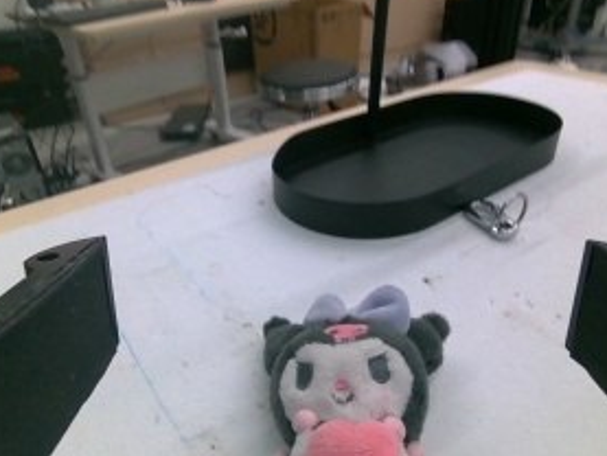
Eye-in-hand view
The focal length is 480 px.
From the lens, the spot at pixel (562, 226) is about 0.34 m away.
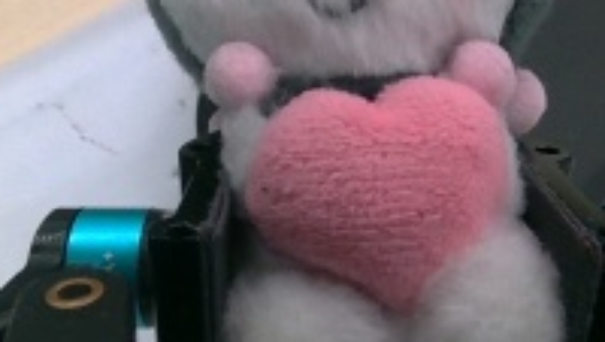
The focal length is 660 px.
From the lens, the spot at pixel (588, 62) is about 0.28 m away.
